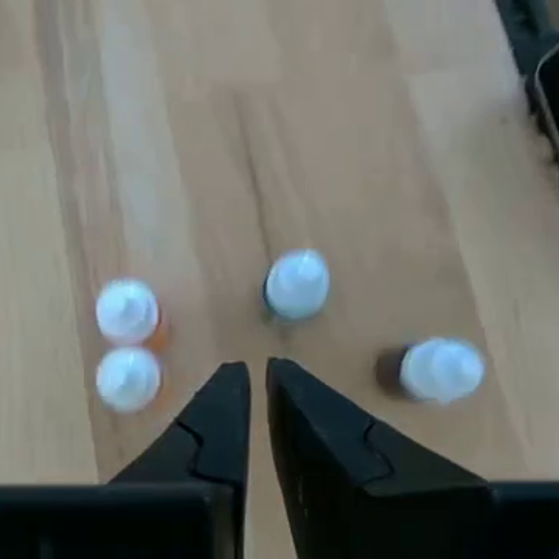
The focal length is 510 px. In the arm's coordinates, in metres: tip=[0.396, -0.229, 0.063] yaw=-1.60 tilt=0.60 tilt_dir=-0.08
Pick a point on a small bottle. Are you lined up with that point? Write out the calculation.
Small bottle: pixel (128, 379)
Where the gripper would land if it went straight down: (228, 389)
Error right in the picture: about -0.030 m
Error up in the picture: about 0.000 m
Picture right, in the arm's axes = (cos(yaw), sin(yaw)) = (cos(-1.60), sin(-1.60)) = (-0.029, -1.000)
Picture up, in the arm's axes = (-sin(yaw), cos(yaw)) = (1.000, -0.029)
Move = error right * picture right + error up * picture up = -0.030 * (-0.029, -1.000) + 0.000 * (1.000, -0.029) = (0.001, 0.030) m
New position = tip + move = (0.396, -0.229) + (0.001, 0.030) = (0.397, -0.199) m
Distance to move = sqrt(0.001^2 + 0.030^2) = 0.030 m
Lined up (within 0.02 m)? 0.030 >= 0.02, so no
